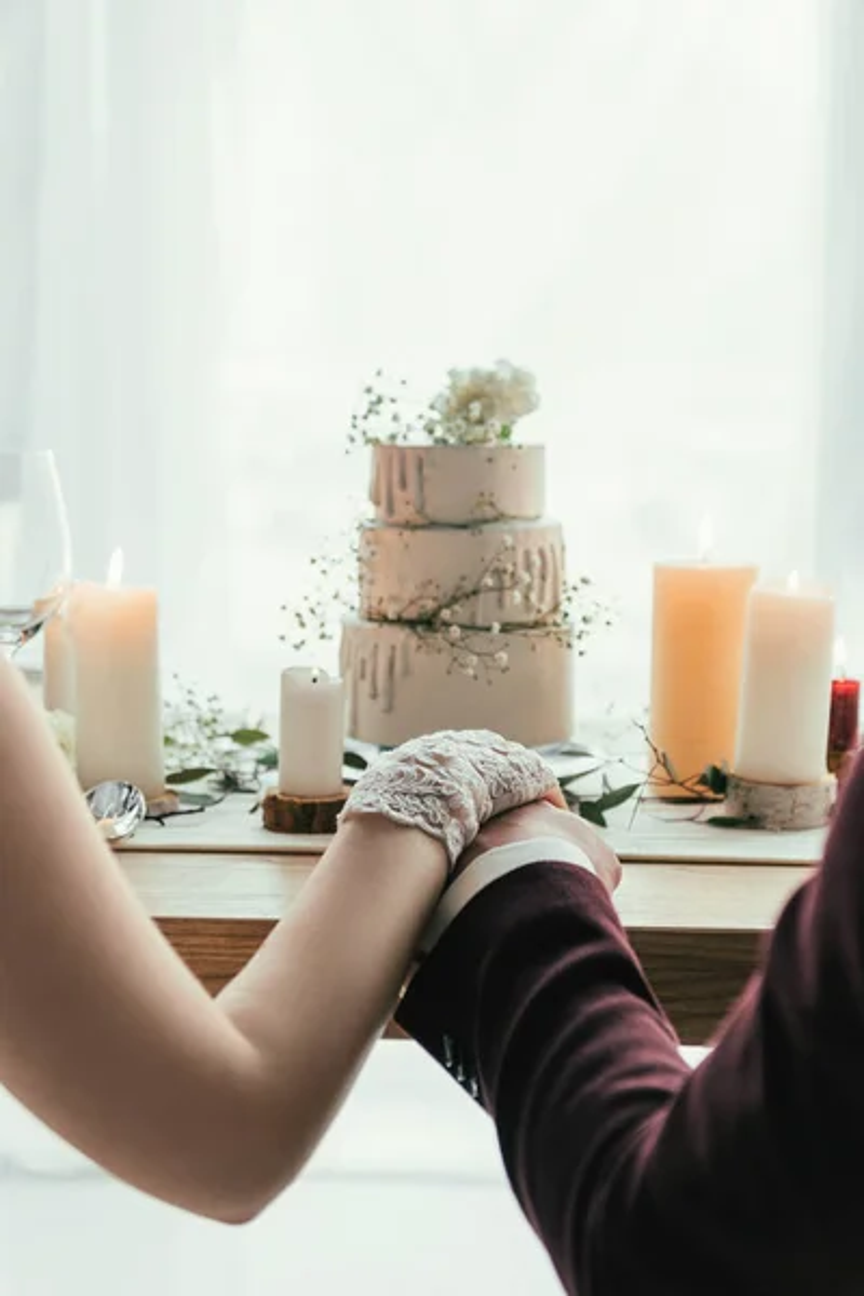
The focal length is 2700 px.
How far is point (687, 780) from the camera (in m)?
2.451
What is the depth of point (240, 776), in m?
2.481
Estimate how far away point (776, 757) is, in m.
2.329
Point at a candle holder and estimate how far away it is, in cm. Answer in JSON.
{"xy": [780, 802], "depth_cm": 232.5}
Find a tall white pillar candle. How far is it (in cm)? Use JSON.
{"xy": [117, 685], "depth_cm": 238.3}
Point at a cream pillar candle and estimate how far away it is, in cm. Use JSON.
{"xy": [696, 662], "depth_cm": 246.1}
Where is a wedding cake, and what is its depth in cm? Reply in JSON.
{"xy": [463, 579], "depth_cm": 246.4}
